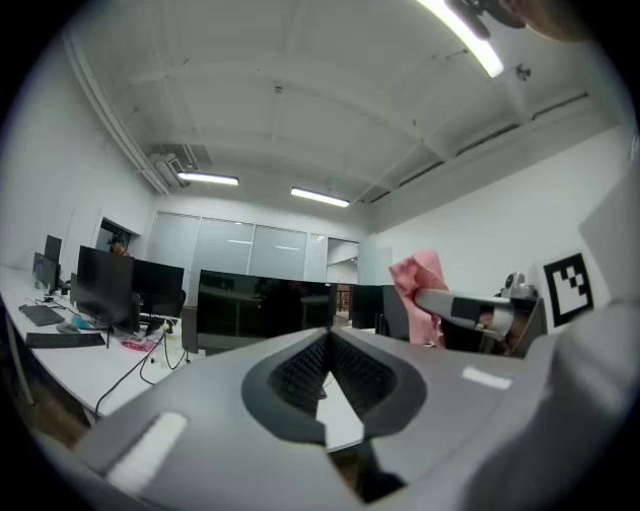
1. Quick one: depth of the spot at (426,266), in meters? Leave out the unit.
0.156
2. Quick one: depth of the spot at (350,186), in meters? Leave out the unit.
3.581
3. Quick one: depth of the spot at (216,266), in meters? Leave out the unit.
2.683
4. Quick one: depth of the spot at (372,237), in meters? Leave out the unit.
3.260
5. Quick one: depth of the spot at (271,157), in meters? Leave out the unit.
2.780
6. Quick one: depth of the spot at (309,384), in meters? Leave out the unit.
0.085
